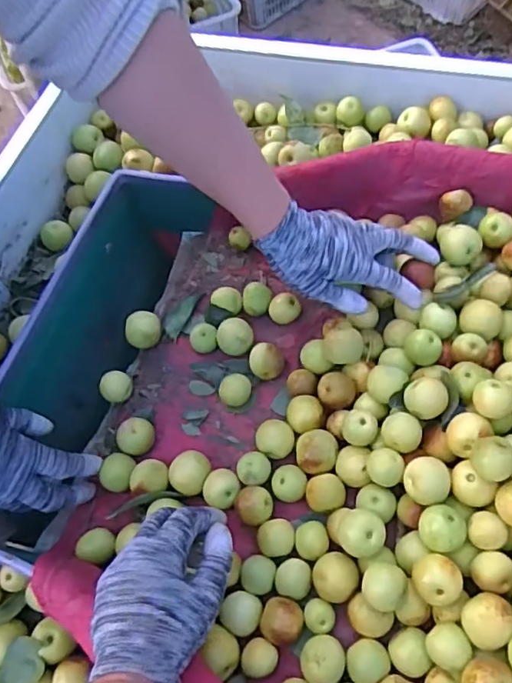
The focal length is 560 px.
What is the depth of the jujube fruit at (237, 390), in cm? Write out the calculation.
Edge pixels: (235, 372), (235, 408)
Real span ≈ 3.5 cm
Span in the image = 408 − 372 = 36 px
Depth = focal length × real span / span in the image = 560 × 3.5 / 36 = 54.4 cm
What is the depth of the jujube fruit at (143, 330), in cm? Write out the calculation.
Edge pixels: (142, 310), (142, 350)
Real span ≈ 4.2 cm
Span in the image = 350 − 310 = 40 px
Depth = focal length × real span / span in the image = 560 × 4.2 / 40 = 58.8 cm
